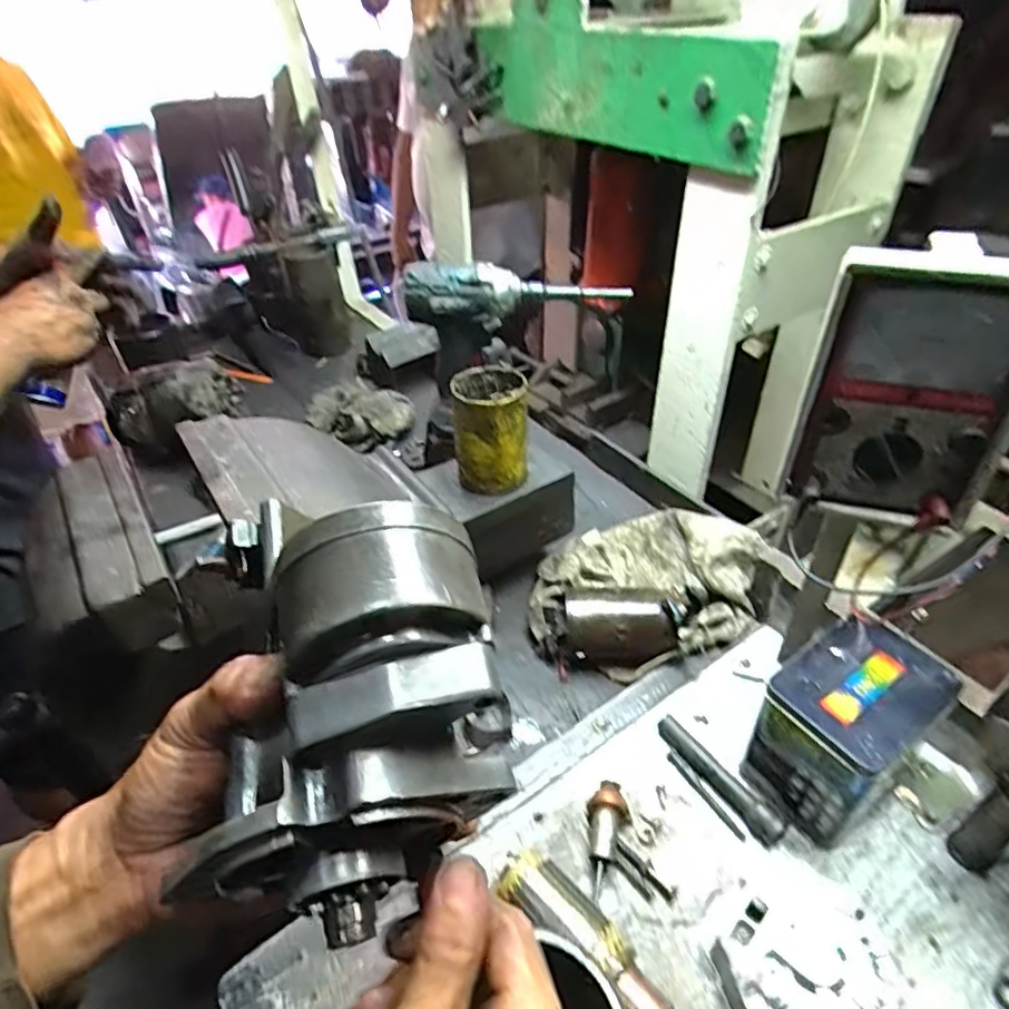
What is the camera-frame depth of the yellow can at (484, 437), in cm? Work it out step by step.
Edge pixels: (489, 365), (489, 495)
Physical size parallel to the image plane ≈ 13.5 cm
Size in the image = 495 - 365 = 130 px
Focal length ≈ 640 px
Depth = focal length · physical size / size in the image = 640 · 13.5 / 130 = 66.5 cm
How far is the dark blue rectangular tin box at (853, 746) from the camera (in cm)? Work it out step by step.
Edge pixels: (912, 641), (779, 807)
Physical size parallel to the image plane ≈ 17.2 cm
Size in the image = √((912 - 779)² + (807 - 641)²) = 213 px
Depth = focal length · physical size / size in the image = 640 · 17.2 / 213 = 51.7 cm
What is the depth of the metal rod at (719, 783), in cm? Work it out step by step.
Edge pixels: (660, 720), (780, 840)
Physical size parallel to the image plane ≈ 14.3 cm
Size in the image = √((780 - 660)² + (840 - 720)²) = 170 px
Depth = focal length · physical size / size in the image = 640 · 14.3 / 170 = 53.8 cm
